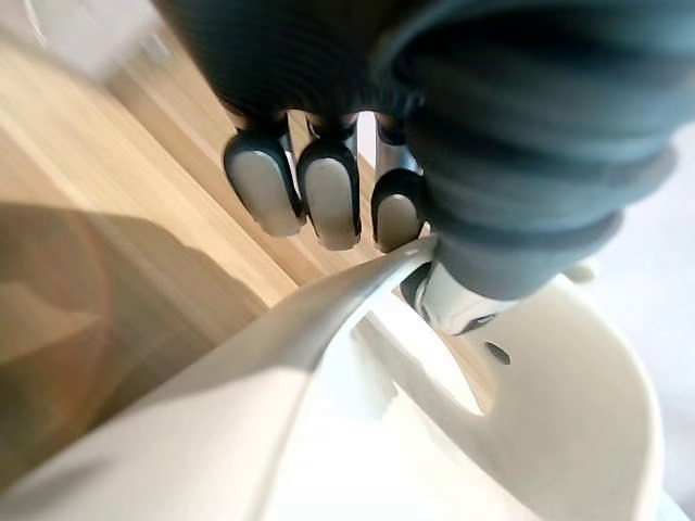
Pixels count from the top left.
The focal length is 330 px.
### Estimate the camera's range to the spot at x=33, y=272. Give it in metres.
0.062m.

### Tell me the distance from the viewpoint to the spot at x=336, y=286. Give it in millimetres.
88mm.

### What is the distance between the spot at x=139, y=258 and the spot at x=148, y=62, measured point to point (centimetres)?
9.5cm.

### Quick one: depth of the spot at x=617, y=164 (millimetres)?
49mm.

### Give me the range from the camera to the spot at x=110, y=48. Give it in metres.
0.126m.

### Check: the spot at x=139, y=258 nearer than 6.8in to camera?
Yes.

